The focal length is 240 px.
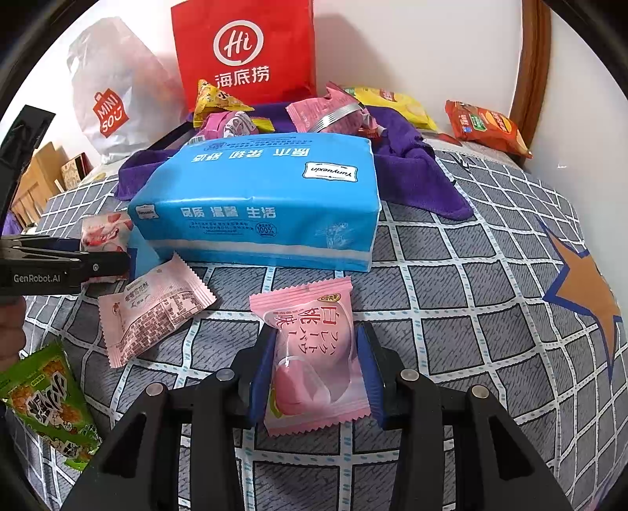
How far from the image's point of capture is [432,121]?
0.32 m

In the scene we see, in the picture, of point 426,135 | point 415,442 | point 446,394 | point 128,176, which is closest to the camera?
point 415,442

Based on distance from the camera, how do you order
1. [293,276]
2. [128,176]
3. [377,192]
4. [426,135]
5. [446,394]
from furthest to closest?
1. [426,135]
2. [128,176]
3. [293,276]
4. [377,192]
5. [446,394]

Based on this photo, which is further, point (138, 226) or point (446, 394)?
point (138, 226)

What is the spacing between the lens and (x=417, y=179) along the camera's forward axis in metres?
0.18

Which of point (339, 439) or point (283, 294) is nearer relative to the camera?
point (339, 439)

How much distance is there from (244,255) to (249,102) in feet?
1.05

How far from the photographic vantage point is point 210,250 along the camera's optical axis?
14.3 cm

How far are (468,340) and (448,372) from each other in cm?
2.5

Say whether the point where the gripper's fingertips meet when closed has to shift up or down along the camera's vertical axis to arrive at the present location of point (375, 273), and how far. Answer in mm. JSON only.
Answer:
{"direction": "up", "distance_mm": 33}

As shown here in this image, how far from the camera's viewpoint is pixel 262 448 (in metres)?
0.08

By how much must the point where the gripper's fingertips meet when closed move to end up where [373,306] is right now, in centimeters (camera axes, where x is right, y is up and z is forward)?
(3.0, 1.5, 0.5)

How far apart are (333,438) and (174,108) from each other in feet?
1.69

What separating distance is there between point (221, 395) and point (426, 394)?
6.3 centimetres

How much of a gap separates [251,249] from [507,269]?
0.18 m

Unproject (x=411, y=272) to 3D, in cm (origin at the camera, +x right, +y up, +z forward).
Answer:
(5.9, -0.3, 14.8)

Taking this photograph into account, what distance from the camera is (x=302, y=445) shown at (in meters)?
0.08

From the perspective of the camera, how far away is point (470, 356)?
0.11 meters

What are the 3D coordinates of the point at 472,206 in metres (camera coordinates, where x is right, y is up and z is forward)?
(0.141, 0.056, 0.184)

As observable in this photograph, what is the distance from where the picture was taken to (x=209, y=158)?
13.2cm

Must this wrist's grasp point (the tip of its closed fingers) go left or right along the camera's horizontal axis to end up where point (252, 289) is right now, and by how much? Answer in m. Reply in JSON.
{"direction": "left", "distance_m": 0.041}

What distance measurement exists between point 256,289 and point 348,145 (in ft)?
0.35

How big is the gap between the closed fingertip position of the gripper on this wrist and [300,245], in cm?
5.0

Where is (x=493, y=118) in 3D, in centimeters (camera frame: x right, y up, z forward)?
(35.4, 30.1, 32.2)

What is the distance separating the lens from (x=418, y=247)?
0.533 feet

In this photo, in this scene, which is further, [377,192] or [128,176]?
[128,176]

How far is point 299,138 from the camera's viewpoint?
14.2 cm
